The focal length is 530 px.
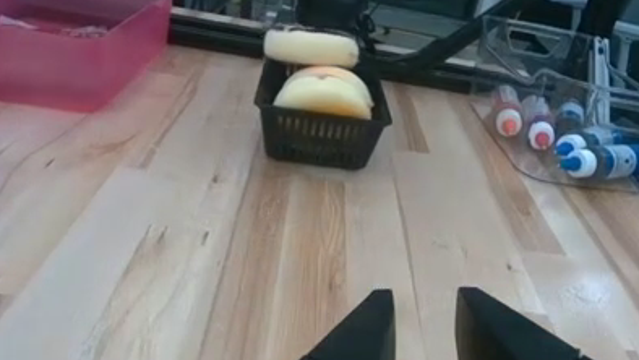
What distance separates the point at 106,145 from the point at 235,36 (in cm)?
32.3

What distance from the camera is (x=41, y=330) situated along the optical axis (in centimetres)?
27.4

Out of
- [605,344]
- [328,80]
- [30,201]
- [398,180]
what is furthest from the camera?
[398,180]

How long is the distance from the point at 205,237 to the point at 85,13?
46.8 centimetres

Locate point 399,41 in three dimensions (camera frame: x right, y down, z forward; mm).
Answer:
(124, -210, 804)

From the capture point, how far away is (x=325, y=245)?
0.367m

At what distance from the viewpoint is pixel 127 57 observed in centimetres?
55.2

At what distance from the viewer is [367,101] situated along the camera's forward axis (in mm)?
447

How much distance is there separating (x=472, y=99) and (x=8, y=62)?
516mm

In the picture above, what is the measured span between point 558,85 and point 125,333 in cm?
46.1

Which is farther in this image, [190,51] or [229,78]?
[190,51]

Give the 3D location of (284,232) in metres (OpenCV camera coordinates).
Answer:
(-0.023, 0.038, 0.375)

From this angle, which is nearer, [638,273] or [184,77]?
[638,273]

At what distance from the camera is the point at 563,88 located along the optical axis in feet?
1.712

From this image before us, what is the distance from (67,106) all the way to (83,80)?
3.1cm

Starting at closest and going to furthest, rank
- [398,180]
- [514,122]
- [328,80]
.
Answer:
[328,80]
[398,180]
[514,122]

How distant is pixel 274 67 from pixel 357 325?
499 millimetres

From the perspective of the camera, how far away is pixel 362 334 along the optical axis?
0.079m

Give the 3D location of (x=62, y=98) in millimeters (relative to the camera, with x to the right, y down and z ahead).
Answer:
(-221, -70, 490)

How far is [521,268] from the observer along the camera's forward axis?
37.2 cm

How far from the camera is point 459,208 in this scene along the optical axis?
0.439 metres

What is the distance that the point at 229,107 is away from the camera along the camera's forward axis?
559 millimetres

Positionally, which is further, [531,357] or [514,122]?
[514,122]
